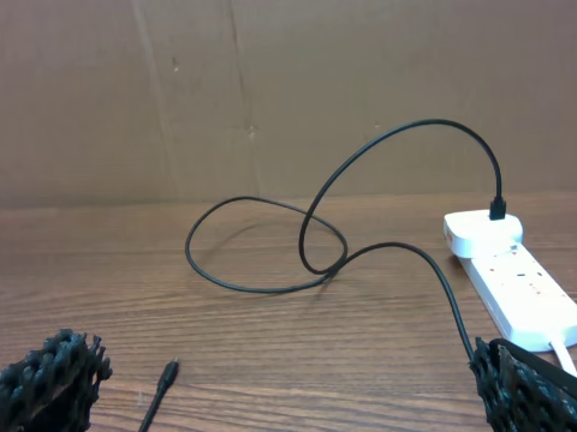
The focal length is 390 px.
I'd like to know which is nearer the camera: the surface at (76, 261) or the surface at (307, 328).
surface at (307, 328)
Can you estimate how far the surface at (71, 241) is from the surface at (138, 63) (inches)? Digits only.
11.3
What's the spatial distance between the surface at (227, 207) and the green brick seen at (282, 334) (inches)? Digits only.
Green brick not found
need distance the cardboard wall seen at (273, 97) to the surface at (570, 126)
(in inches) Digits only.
16.3
